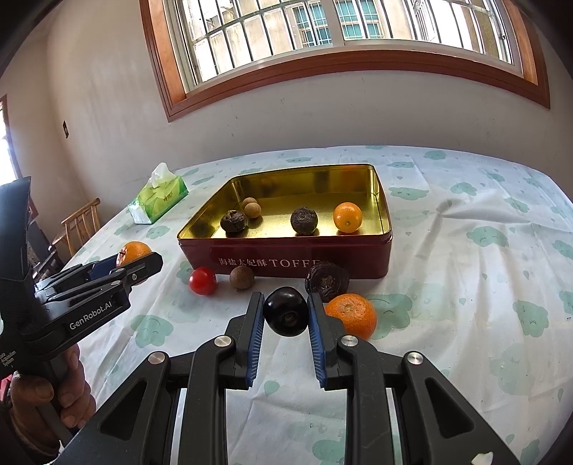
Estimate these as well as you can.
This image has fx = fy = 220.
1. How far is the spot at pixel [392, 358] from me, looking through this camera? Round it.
The depth of the spot at pixel [392, 358] is 7 cm.
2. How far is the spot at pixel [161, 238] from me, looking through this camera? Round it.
The depth of the spot at pixel [161, 238] is 36 cm.
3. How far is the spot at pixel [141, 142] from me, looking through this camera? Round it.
The depth of the spot at pixel [141, 142] is 96 cm.
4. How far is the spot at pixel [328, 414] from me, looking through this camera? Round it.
The depth of the spot at pixel [328, 414] is 11 cm.
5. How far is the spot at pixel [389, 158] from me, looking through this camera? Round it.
The depth of the spot at pixel [389, 158] is 43 cm.
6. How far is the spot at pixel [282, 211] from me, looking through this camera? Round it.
The depth of the spot at pixel [282, 211] is 33 cm.
